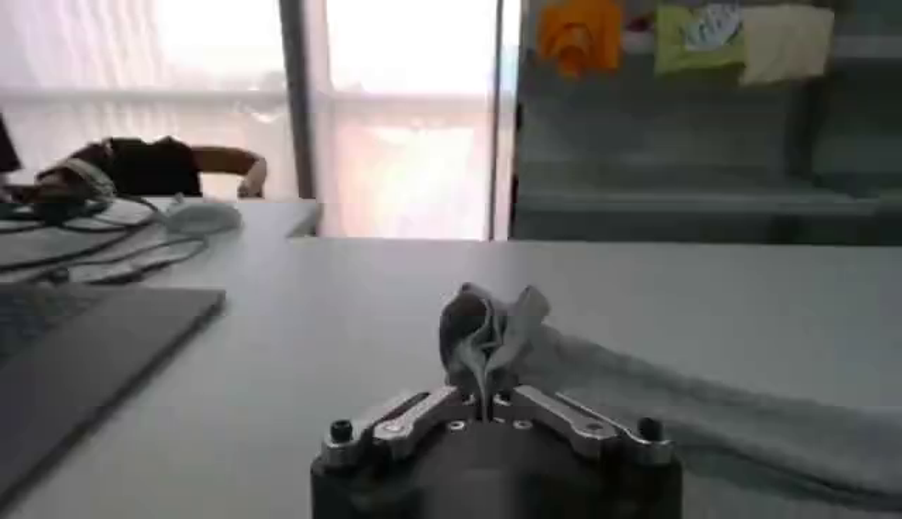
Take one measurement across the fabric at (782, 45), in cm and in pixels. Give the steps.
Physical size ≈ 18.4 cm
Opposite edges: (746, 45), (829, 45)
Apparent size = 829 − 746 = 83 px
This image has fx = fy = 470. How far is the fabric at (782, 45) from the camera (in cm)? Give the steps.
Distance from the camera = focal length × physical size / apparent size = 470 × 18.4 / 83 = 104.2 cm
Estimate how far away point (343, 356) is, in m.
0.361
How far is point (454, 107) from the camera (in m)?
1.637
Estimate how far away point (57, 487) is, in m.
0.240
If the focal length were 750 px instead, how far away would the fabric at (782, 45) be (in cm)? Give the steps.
Distance from the camera = focal length × physical size / apparent size = 750 × 18.4 / 83 = 166.3 cm
